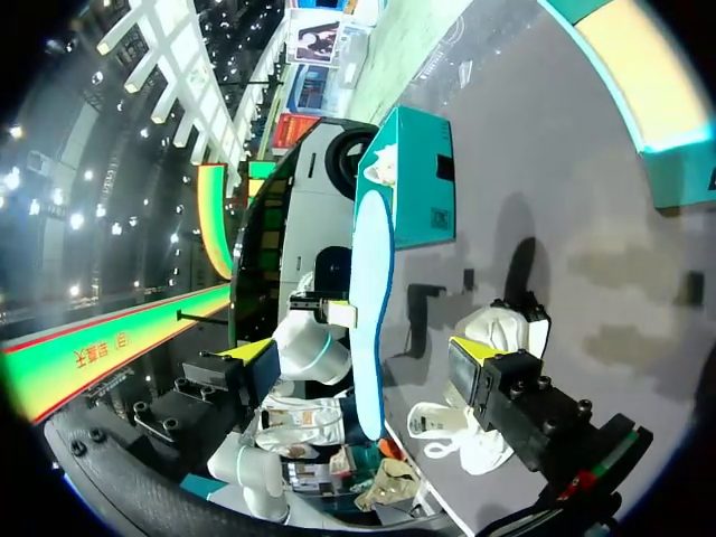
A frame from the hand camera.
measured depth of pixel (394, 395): 67.8 centimeters
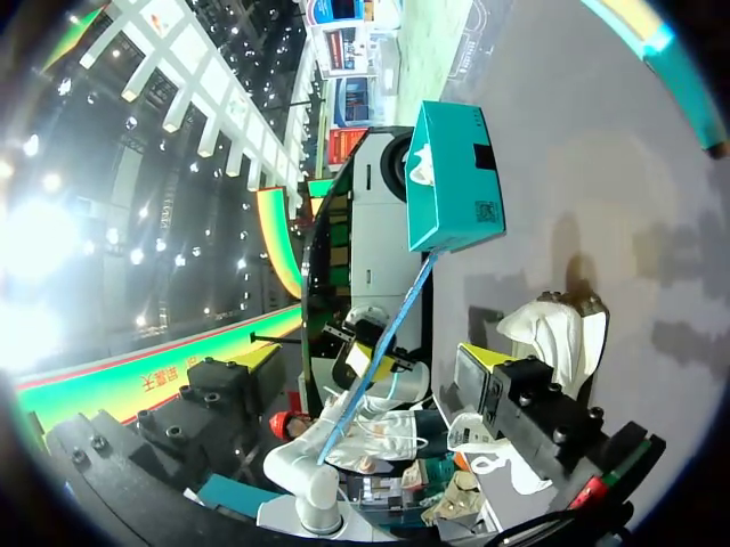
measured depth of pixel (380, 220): 273.6 centimeters
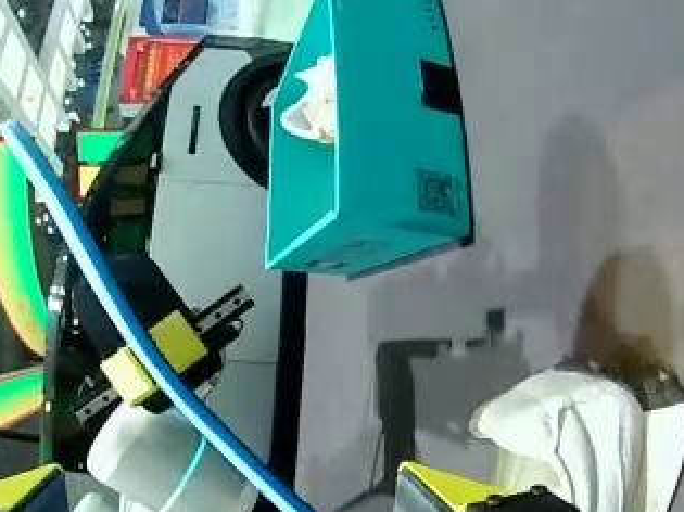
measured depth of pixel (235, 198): 269.7 centimeters
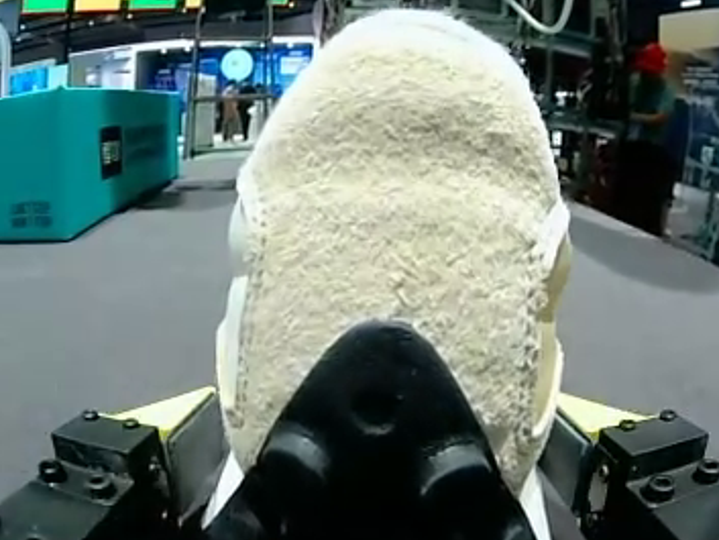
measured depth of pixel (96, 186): 38.1 centimeters
